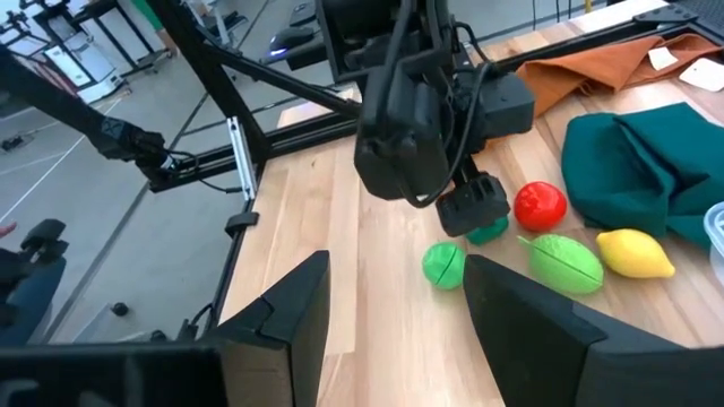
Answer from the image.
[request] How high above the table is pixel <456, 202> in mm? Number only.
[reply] 139
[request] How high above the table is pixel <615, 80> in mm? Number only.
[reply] 24
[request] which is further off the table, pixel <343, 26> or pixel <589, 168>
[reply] pixel <343, 26>
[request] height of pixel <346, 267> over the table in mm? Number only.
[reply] 0
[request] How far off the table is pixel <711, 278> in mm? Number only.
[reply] 0
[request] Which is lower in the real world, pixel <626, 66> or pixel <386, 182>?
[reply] pixel <626, 66>
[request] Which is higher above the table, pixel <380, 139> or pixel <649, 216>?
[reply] pixel <380, 139>
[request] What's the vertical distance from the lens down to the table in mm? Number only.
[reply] 371
